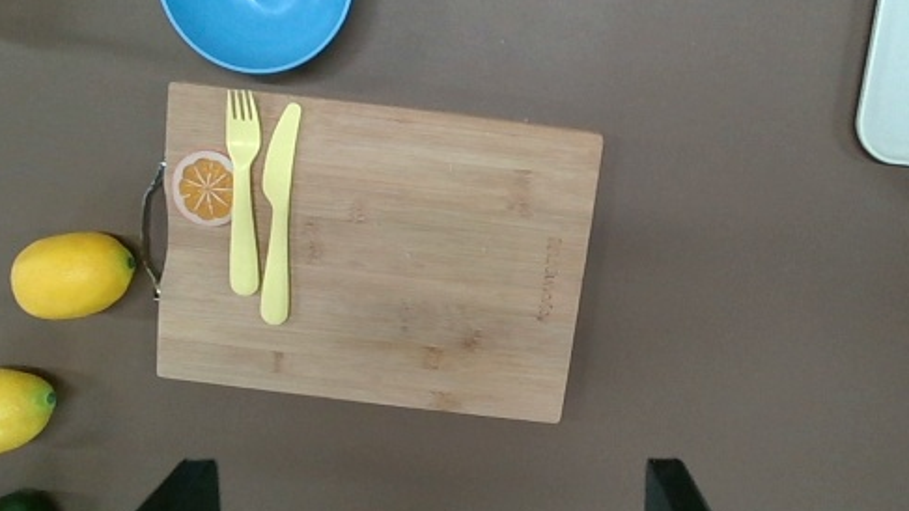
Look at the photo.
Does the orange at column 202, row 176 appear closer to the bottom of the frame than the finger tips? No.
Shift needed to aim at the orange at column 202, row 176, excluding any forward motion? Shift it 20.3 centimetres left and 4.7 centimetres up.
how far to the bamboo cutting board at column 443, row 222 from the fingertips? roughly 40.2 centimetres
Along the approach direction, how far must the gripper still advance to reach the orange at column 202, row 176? Still 39.3 centimetres.
